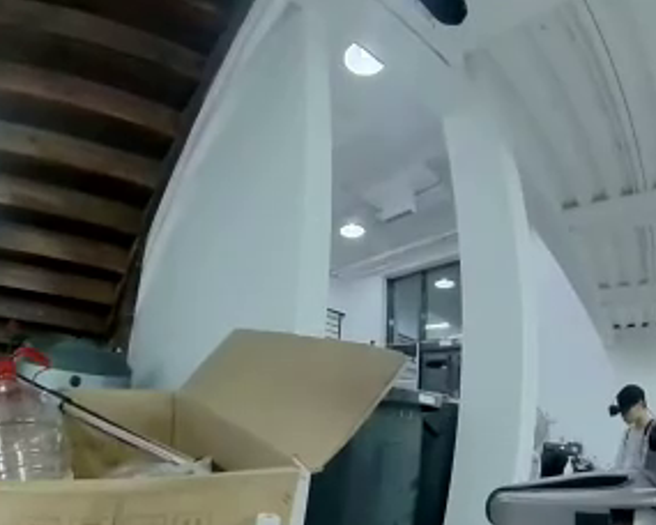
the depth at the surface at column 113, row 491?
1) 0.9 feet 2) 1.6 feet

1)

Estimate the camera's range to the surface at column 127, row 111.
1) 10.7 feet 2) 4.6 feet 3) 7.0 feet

2)

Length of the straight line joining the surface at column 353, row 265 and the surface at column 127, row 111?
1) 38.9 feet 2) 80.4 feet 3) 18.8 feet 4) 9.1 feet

3)

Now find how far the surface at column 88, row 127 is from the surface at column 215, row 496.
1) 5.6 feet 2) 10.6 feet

1)

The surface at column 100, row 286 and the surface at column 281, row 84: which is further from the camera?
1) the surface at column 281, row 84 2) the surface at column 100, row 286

2)

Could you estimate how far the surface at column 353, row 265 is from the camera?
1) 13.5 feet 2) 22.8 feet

2)

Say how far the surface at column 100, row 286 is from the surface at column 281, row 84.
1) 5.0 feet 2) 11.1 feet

1)

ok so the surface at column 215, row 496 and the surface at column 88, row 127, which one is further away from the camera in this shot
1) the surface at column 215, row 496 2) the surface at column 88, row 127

2)

